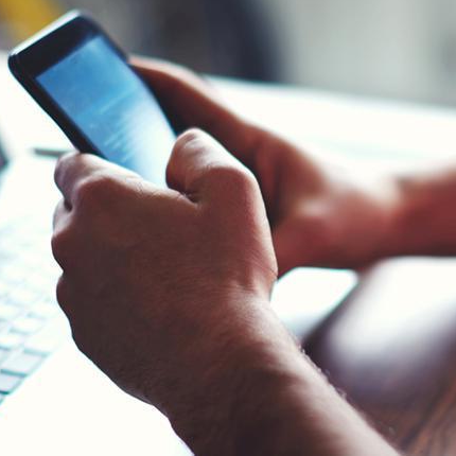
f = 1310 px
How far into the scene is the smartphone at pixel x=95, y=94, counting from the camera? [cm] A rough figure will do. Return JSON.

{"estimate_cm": 60}

